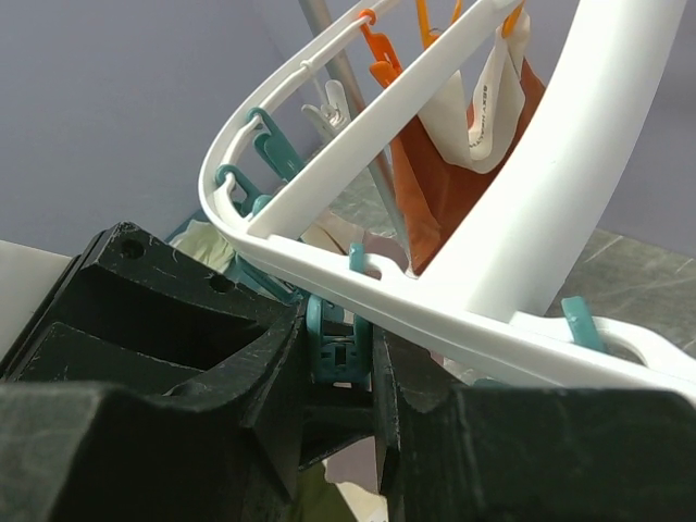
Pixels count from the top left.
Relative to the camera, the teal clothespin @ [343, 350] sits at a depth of 5.1 inches.
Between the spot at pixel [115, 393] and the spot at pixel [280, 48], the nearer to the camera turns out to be the spot at pixel [115, 393].
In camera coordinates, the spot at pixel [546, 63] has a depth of 17.8 inches.
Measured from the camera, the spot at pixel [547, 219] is 4.1 inches away.
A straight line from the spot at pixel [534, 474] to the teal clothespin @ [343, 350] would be 4.0 inches long.
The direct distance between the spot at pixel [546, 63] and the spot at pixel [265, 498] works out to 19.7 inches.
